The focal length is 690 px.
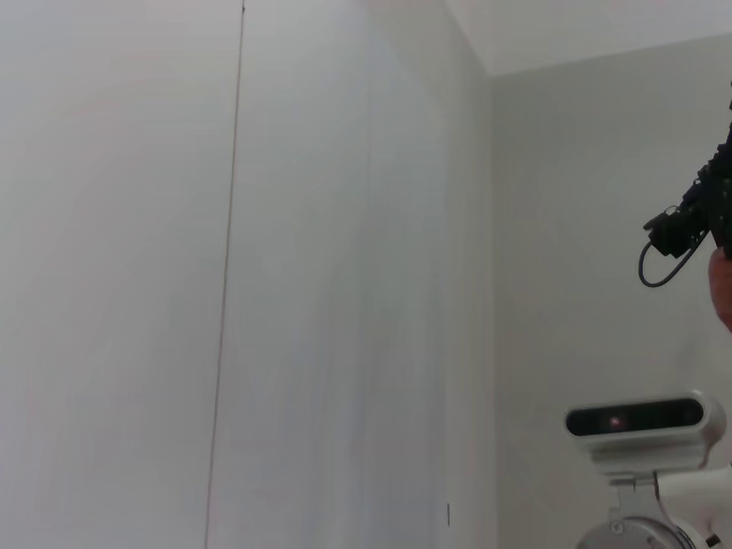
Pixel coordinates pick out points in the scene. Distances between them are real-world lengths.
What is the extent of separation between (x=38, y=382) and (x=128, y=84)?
0.940 ft

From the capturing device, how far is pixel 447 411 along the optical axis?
1.40 metres

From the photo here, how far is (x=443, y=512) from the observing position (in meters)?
1.32

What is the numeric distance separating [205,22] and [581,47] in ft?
4.60

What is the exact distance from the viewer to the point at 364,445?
103.9 centimetres

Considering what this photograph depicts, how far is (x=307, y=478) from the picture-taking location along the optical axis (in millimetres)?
884

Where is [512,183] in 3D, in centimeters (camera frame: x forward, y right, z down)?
(185.9, 41.1, -25.1)

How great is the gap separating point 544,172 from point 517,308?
37.1 centimetres

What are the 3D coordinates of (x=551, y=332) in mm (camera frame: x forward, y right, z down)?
(1730, 479, 136)

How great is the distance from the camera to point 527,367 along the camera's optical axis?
172.8cm

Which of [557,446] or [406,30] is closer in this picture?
[406,30]

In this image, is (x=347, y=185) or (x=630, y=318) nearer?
(x=347, y=185)

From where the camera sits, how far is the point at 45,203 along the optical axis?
0.56m

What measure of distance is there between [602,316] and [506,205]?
0.38 metres

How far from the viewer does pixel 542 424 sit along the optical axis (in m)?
1.68

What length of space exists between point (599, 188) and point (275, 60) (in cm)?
113.9

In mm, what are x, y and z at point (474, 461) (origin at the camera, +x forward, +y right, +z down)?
(1531, 253, 403)

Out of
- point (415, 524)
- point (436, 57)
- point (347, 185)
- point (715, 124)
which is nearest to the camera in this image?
point (347, 185)

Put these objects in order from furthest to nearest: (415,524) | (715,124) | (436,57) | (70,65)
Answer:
(715,124) → (436,57) → (415,524) → (70,65)

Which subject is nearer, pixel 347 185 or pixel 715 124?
pixel 347 185

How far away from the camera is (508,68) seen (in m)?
1.95

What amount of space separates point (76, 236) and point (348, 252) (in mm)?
508

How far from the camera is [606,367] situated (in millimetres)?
1666
